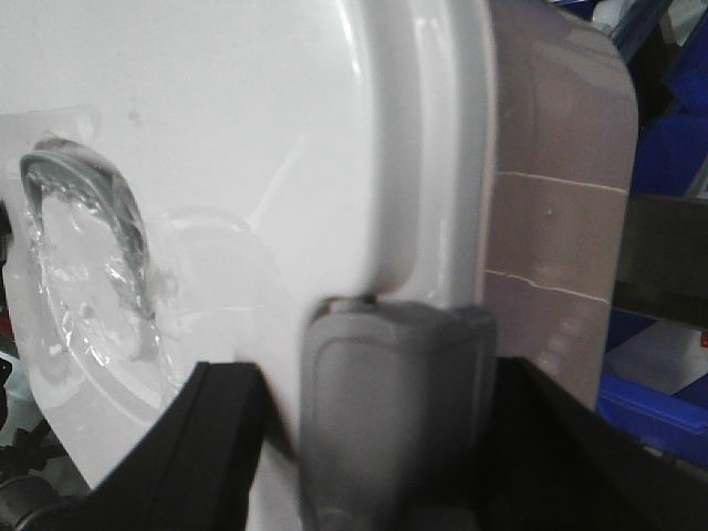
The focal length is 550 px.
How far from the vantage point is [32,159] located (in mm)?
165

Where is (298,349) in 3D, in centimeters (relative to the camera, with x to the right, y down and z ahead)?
(-1.0, 1.8, 9.8)

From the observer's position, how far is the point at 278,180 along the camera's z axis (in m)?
0.10

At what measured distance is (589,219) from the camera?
13.3 cm

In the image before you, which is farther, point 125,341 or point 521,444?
point 125,341

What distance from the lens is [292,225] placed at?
0.10 metres

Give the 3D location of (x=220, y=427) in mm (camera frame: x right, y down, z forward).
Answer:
(-21, 28, 85)

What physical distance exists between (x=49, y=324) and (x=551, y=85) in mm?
192

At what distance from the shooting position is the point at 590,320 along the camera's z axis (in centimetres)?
14.8

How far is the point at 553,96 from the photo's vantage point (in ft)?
0.38

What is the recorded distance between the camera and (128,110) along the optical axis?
0.420ft

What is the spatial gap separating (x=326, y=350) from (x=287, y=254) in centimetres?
2.0

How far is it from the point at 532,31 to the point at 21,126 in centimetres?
15.5

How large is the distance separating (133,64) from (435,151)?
0.08 meters

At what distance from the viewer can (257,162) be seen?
0.323ft

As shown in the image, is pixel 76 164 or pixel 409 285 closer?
pixel 409 285

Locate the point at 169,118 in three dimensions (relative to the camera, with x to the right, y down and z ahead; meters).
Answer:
(-0.038, -0.027, 0.115)

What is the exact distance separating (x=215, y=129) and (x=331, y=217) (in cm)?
3.4

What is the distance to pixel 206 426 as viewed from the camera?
0.09 metres

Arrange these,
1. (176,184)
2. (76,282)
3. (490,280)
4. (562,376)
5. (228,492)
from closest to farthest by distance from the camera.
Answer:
1. (228,492)
2. (490,280)
3. (176,184)
4. (562,376)
5. (76,282)

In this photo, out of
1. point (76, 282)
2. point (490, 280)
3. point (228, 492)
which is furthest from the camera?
point (76, 282)

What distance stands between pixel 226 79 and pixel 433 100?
1.60 inches

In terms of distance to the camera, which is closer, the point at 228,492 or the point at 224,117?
the point at 228,492
